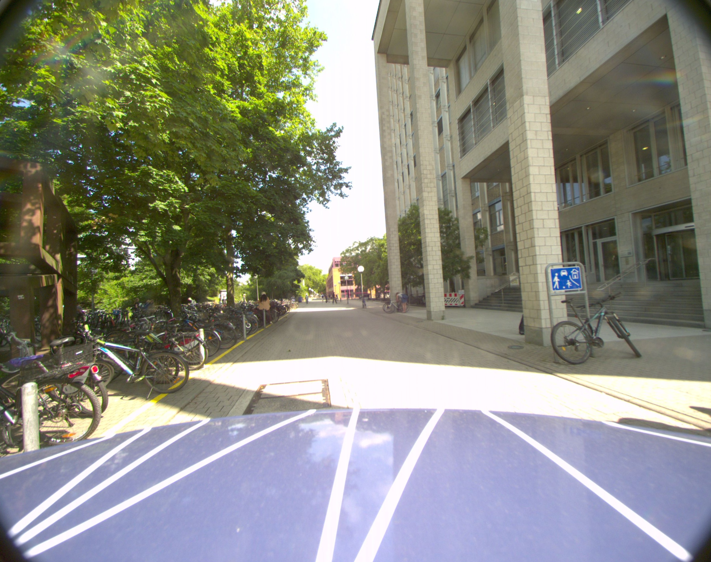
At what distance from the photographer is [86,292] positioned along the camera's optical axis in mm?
12247

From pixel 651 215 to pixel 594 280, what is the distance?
394cm

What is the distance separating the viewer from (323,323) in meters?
13.2

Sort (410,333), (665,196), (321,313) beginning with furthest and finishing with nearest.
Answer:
(321,313) → (665,196) → (410,333)

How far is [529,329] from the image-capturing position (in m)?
5.68

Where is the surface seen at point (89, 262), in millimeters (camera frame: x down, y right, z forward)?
(-1052, -13499, 12584)

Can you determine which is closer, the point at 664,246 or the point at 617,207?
the point at 664,246

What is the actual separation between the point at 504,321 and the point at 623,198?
9618 mm

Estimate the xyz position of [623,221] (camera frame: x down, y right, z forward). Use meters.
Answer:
(-3.14, 13.55, 12.68)

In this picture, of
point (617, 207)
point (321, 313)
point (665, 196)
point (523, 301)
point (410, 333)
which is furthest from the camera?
point (321, 313)

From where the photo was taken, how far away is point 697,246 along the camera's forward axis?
6681mm

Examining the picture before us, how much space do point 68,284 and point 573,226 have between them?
78.0 ft

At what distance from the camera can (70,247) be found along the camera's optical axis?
8707 millimetres

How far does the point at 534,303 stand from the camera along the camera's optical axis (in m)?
5.53

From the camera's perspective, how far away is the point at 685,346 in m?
5.48

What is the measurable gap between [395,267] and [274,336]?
30.2ft

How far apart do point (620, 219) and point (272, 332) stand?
1808 cm

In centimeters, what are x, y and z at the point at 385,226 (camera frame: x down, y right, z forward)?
(-380, 194, 1669)

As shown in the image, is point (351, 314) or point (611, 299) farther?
point (351, 314)

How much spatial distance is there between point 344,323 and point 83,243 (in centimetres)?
1173

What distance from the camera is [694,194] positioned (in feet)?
22.0

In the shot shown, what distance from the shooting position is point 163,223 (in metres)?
7.12
